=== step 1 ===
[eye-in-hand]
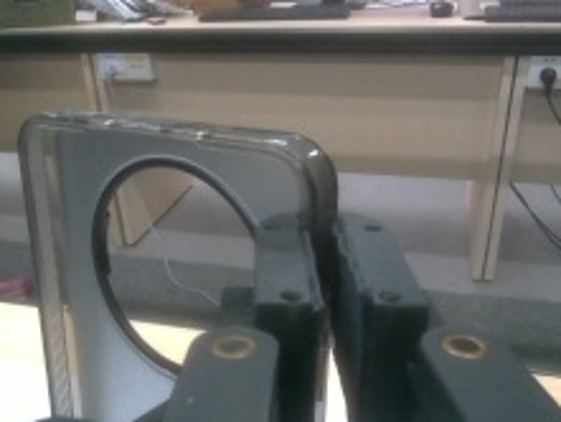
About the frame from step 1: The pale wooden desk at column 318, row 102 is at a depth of one hundred fifty-eight centimetres.
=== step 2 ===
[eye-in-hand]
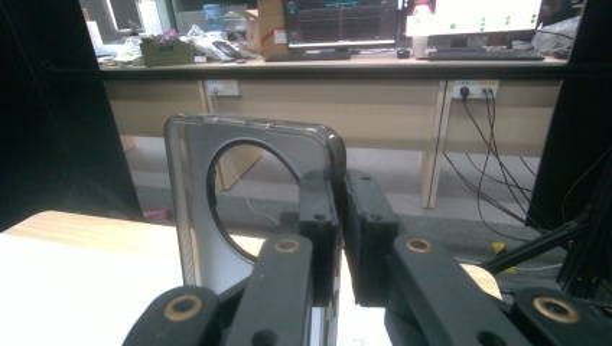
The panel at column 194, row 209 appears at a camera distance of eighteen centimetres.
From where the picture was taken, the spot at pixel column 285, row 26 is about one hundred seventy-two centimetres away.
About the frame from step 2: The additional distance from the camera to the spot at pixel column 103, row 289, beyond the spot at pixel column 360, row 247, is thirty-one centimetres.
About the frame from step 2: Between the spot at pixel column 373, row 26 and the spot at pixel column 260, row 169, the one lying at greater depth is the spot at pixel column 260, row 169.
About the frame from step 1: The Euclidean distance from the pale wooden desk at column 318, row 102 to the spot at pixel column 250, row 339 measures one hundred fifty-five centimetres.
